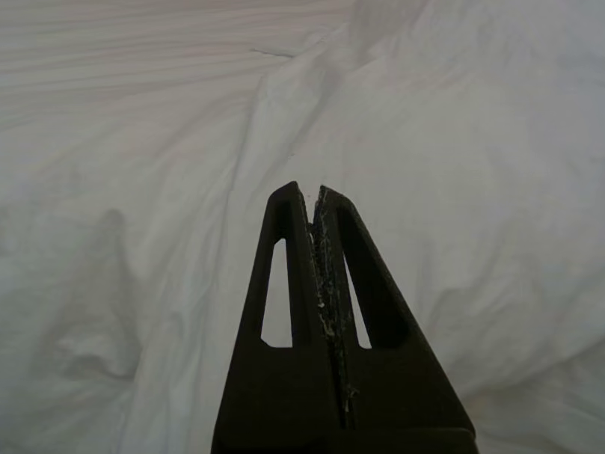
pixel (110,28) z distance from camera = 78 cm
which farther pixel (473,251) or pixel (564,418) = pixel (564,418)
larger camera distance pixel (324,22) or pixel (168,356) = pixel (324,22)
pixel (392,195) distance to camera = 33 cm
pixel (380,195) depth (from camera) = 34 cm
